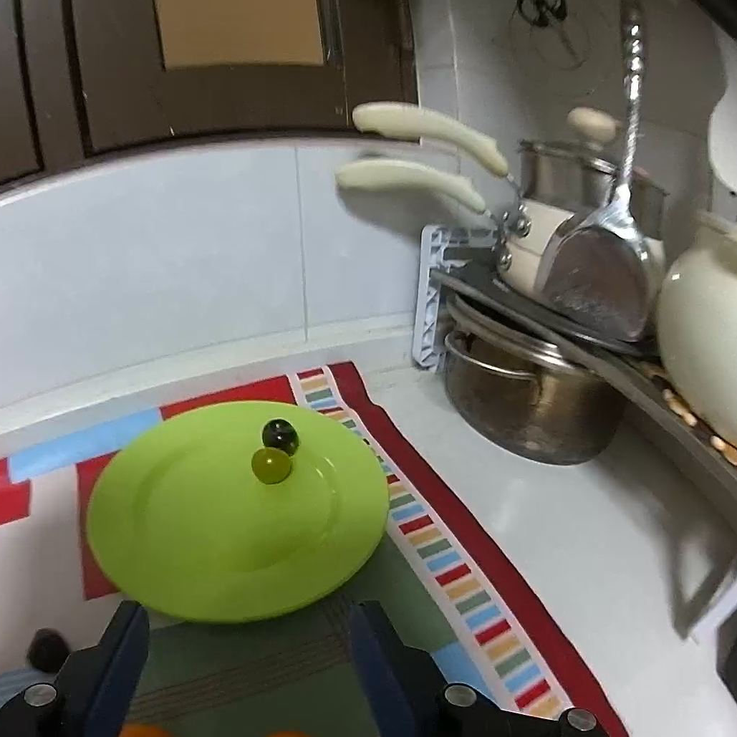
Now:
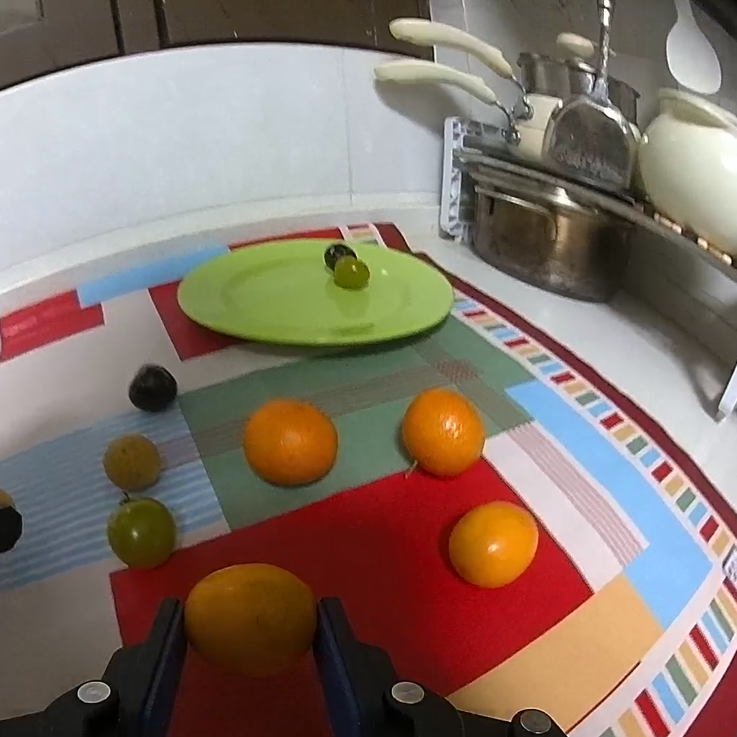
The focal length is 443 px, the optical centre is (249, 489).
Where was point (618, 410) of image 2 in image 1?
[548, 672]
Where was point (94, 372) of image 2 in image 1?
[11, 595]
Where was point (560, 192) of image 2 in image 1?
[550, 349]
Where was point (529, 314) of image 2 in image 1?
[487, 508]
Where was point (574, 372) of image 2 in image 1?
[511, 616]
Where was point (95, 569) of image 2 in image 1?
out of view
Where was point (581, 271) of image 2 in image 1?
[565, 437]
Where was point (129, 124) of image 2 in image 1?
[43, 275]
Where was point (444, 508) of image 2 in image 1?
out of view
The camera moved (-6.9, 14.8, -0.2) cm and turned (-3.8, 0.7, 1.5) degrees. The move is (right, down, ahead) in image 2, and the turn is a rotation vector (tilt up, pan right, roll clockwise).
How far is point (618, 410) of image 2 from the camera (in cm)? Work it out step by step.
Match in image 1: (548, 672)
Lens distortion: too large to triangulate
Depth ≈ 22.1 cm
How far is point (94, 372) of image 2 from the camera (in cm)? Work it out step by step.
Match in image 1: (11, 595)
Lens distortion: too large to triangulate
Depth ≈ 29.6 cm
